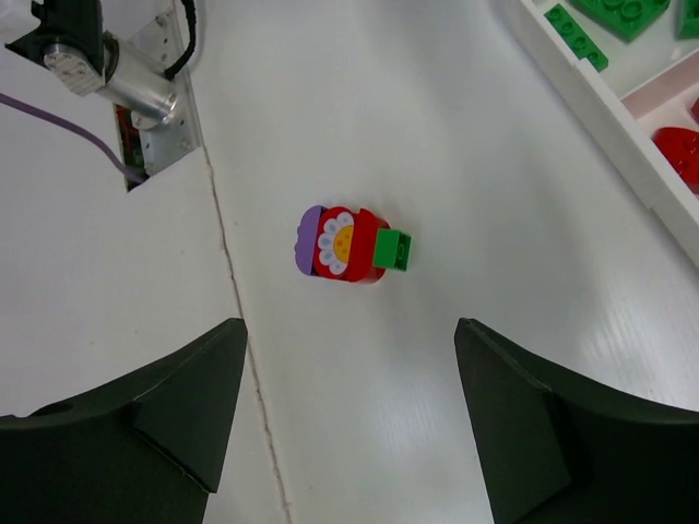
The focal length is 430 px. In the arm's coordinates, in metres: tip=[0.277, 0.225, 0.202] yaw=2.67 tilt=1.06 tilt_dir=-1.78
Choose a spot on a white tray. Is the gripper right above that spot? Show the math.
White tray: at (647, 92)
Spot straight below the gripper: (468, 328)
Error right in the image ≈ 0.127 m
Error up in the image ≈ 0.145 m
Image right, in the arm's axes = (cos(yaw), sin(yaw)) = (cos(2.67), sin(2.67)) = (-0.891, 0.454)
Image up, in the arm's axes = (-sin(yaw), cos(yaw)) = (-0.454, -0.891)
Move = error right × image right + error up × image up = 0.127 × (-0.891, 0.454) + 0.145 × (-0.454, -0.891) = (-0.179, -0.072) m
Goal = tip + move = (0.277, 0.225) + (-0.179, -0.072) = (0.098, 0.153) m
Length of the move = √((-0.179)² + (-0.072)²) = 0.193 m
Lined up (within 0.02 m)? 0.193 ≥ 0.02, so no
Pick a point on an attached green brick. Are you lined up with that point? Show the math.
Attached green brick: at (581, 44)
Spot straight below the gripper: (468, 328)
Error right in the image ≈ 0.098 m
Error up in the image ≈ 0.208 m
Image right, in the arm's axes = (cos(yaw), sin(yaw)) = (cos(2.67), sin(2.67)) = (-0.891, 0.454)
Image up, in the arm's axes = (-sin(yaw), cos(yaw)) = (-0.454, -0.891)
Move = error right × image right + error up × image up = 0.098 × (-0.891, 0.454) + 0.208 × (-0.454, -0.891) = (-0.182, -0.141) m
Goal = tip + move = (0.277, 0.225) + (-0.182, -0.141) = (0.095, 0.084) m
Length of the move = √((-0.182)² + (-0.141)²) = 0.230 m
Lined up (within 0.02 m)? 0.230 ≥ 0.02, so no
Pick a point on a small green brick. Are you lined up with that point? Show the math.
Small green brick: at (391, 253)
Spot straight below the gripper: (468, 328)
Error right in the image ≈ -0.052 m
Error up in the image ≈ 0.060 m
Image right, in the arm's axes = (cos(yaw), sin(yaw)) = (cos(2.67), sin(2.67)) = (-0.891, 0.454)
Image up, in the arm's axes = (-sin(yaw), cos(yaw)) = (-0.454, -0.891)
Move = error right × image right + error up × image up = -0.052 × (-0.891, 0.454) + 0.060 × (-0.454, -0.891) = (0.019, -0.077) m
Goal = tip + move = (0.277, 0.225) + (0.019, -0.077) = (0.296, 0.148) m
Length of the move = √(0.019² + (-0.077)²) = 0.079 m
Lined up (within 0.02 m)? 0.079 ≥ 0.02, so no
